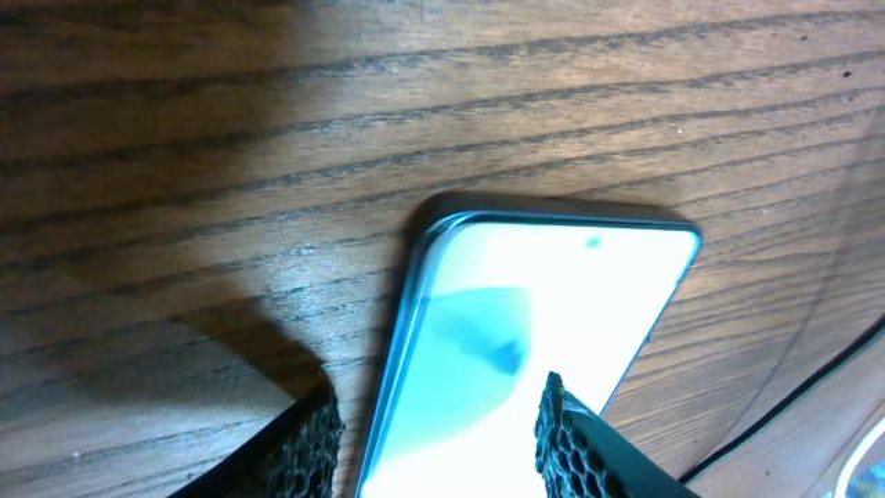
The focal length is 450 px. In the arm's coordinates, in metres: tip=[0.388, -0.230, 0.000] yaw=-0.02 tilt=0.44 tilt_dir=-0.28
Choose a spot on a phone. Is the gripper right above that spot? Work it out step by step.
Phone: at (545, 275)
Spot straight below the gripper: (427, 386)
Offset right in the picture ≈ 0.027 m
Offset up in the picture ≈ 0.023 m
Picture right, in the arm's axes = (cos(yaw), sin(yaw)) = (cos(-0.02), sin(-0.02)) = (1.000, -0.020)
Picture up, in the arm's axes = (-sin(yaw), cos(yaw)) = (0.020, 1.000)
Move = offset right × picture right + offset up × picture up = 0.027 × (1.000, -0.020) + 0.023 × (0.020, 1.000) = (0.027, 0.022) m
Goal = tip + move = (0.388, -0.230) + (0.027, 0.022) = (0.415, -0.208) m
Length of the move = √(0.027² + 0.022²) = 0.035 m
Lined up (within 0.02 m)? 0.035 ≥ 0.02, so no
